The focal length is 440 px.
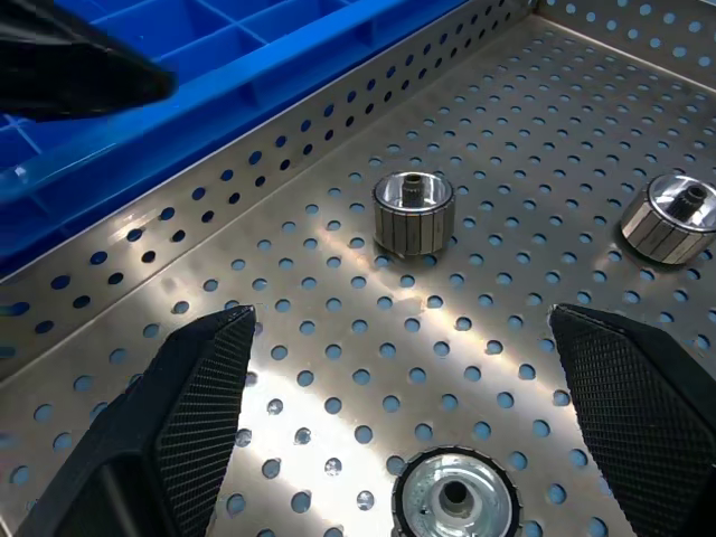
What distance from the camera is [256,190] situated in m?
0.229

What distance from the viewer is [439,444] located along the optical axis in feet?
0.557

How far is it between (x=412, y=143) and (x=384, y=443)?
0.565 ft

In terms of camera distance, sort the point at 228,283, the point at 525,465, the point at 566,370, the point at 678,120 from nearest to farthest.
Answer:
the point at 566,370 < the point at 525,465 < the point at 228,283 < the point at 678,120

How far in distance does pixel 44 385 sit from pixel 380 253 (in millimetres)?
158

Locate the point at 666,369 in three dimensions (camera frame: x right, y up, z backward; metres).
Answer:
(0.050, -0.016, -0.069)

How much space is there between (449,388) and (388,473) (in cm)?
4.2

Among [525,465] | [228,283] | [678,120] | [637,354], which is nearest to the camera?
[637,354]

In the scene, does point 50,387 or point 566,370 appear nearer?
point 566,370

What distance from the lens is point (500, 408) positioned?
17.8cm

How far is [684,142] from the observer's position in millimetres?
277

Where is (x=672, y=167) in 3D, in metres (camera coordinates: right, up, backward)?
(0.195, 0.061, -0.264)

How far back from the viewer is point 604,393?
0.082 meters

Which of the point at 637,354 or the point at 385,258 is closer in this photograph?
the point at 637,354

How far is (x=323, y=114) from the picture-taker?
0.757ft

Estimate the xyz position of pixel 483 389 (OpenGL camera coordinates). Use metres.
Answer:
(0.055, -0.050, -0.183)

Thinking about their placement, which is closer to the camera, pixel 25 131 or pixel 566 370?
pixel 566 370

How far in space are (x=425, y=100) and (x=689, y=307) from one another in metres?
0.188

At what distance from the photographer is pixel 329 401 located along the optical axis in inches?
7.07

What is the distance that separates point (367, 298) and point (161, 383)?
0.145 metres

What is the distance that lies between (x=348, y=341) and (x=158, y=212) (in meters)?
0.099

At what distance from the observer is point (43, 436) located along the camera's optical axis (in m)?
0.171

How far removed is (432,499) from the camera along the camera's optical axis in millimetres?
153
